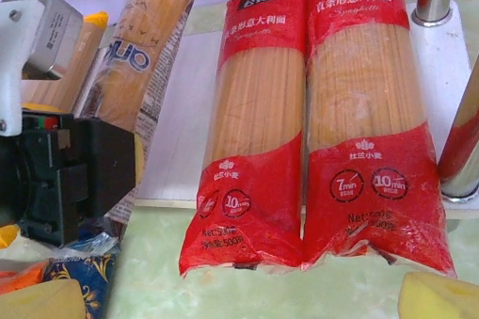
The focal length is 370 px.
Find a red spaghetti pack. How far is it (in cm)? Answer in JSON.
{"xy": [375, 201], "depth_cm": 20.5}
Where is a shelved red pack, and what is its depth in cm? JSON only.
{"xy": [245, 225], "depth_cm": 22.5}
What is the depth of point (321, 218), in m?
0.218
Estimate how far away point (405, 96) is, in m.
0.246
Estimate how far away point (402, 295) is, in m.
0.093
